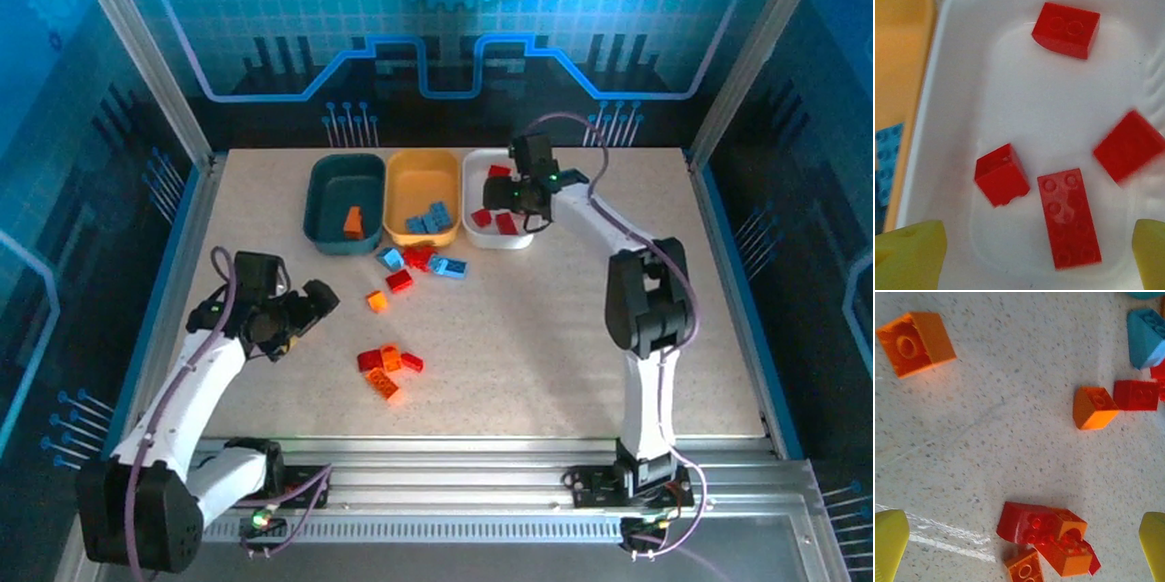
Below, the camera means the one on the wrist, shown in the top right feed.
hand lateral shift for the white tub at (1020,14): Left by 1.4 centimetres
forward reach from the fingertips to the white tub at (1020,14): 17.5 centimetres
